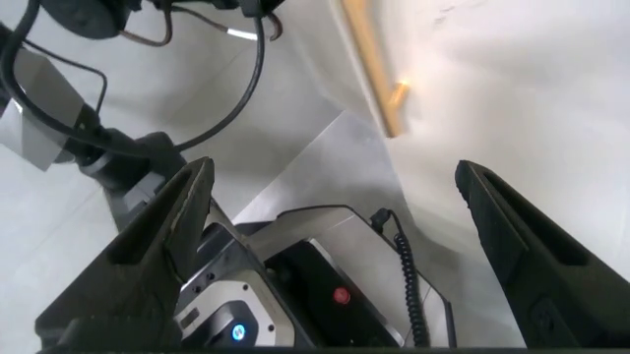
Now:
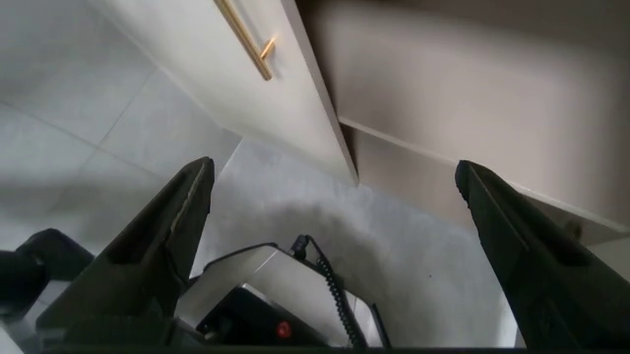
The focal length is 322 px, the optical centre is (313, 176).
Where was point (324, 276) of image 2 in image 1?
[399, 254]
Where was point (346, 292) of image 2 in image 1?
[421, 278]
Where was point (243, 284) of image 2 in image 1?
[311, 239]
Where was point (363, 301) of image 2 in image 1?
[438, 294]
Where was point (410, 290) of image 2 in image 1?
[494, 311]
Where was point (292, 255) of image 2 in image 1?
[370, 224]
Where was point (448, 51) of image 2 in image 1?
out of view
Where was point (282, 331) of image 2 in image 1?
[339, 296]
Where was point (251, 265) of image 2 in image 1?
[324, 223]
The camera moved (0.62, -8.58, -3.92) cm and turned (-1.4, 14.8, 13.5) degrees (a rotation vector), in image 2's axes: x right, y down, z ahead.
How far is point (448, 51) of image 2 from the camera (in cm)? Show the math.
Match in image 1: out of view, so can't triangulate
Estimated depth ≈ 49.8 cm
